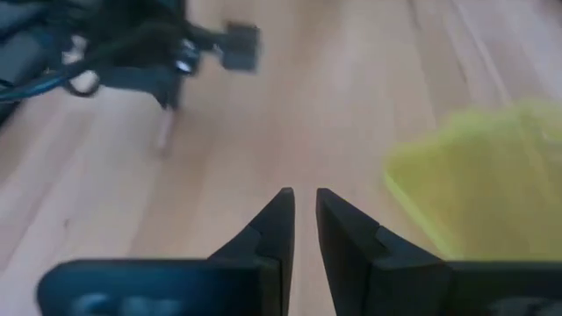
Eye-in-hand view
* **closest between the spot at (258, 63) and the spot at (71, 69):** spot at (71, 69)
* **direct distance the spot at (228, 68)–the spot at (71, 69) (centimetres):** 12
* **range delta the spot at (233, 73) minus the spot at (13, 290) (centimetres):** 13
